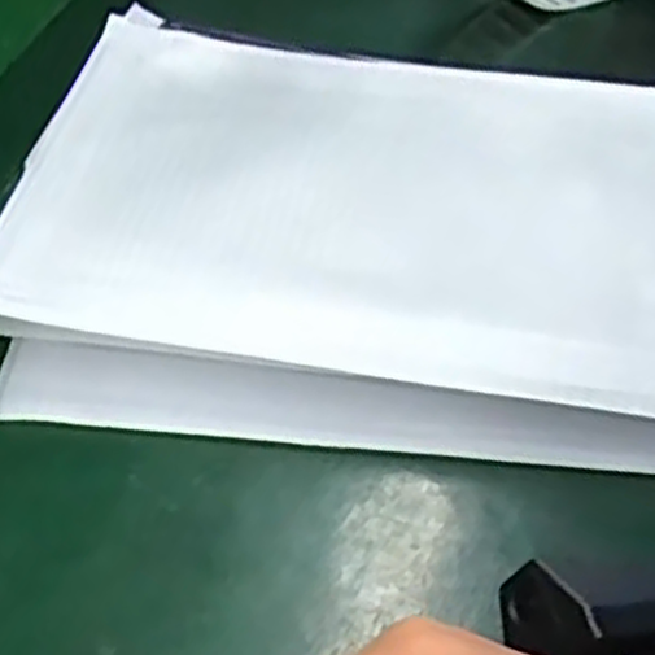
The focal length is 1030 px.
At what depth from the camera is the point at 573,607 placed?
0.802ft

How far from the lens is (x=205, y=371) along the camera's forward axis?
0.356m

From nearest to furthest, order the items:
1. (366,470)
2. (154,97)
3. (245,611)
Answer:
(245,611), (366,470), (154,97)

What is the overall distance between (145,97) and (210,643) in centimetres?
25.7

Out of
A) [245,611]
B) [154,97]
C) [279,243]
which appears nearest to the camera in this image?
[245,611]

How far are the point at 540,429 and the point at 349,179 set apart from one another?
140mm

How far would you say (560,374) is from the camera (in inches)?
13.55

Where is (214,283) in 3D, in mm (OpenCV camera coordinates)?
(-41, -15, 380)

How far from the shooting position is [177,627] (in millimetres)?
296

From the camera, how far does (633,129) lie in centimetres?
45.7

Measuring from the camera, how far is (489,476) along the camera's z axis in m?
0.345

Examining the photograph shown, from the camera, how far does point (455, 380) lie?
0.345m

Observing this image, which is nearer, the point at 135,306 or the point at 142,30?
the point at 135,306

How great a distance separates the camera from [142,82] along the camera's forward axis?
46.8cm

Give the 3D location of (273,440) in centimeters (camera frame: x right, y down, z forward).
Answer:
(-1.9, 4.0, 35.5)

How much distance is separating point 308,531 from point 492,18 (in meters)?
0.377

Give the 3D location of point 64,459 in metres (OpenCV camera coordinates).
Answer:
(-0.089, 0.045, 0.342)

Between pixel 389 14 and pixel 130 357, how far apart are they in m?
0.341

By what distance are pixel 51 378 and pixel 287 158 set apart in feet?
0.469

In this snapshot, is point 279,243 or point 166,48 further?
point 166,48

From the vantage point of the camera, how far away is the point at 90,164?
0.417 m

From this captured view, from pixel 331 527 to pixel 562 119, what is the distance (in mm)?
223

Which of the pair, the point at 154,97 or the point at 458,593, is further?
the point at 154,97
